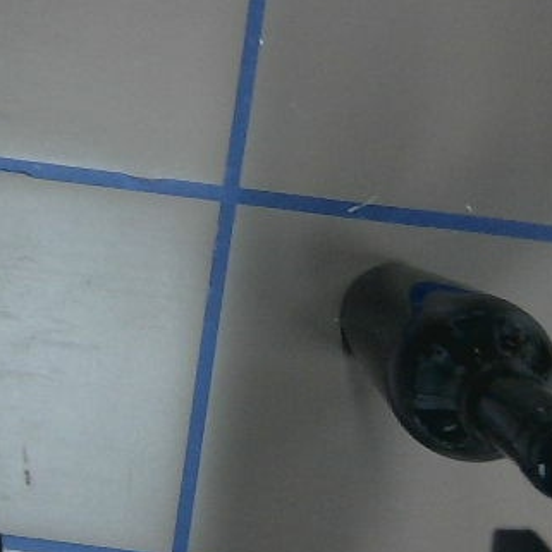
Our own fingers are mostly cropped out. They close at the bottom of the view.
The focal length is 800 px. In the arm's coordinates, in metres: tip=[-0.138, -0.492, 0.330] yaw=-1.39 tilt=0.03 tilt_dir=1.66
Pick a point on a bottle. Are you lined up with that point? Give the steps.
Bottle: at (463, 365)
Spot straight below the gripper: (218, 302)
Gap right in the image ≈ 0.095 m
Gap up in the image ≈ -0.001 m
Image right, in the arm's axes = (cos(yaw), sin(yaw)) = (cos(-1.39), sin(-1.39)) = (0.180, -0.984)
Image up, in the arm's axes = (-sin(yaw), cos(yaw)) = (0.984, 0.180)
Move = gap right × image right + gap up × image up = 0.095 × (0.180, -0.984) + (-0.001) × (0.984, 0.180) = (0.016, -0.094) m
Goal = tip + move = (-0.138, -0.492) + (0.016, -0.094) = (-0.122, -0.586) m
Distance to move = √(0.016² + (-0.094)²) = 0.095 m
Lined up (within 0.02 m)? 0.095 ≥ 0.02, so no
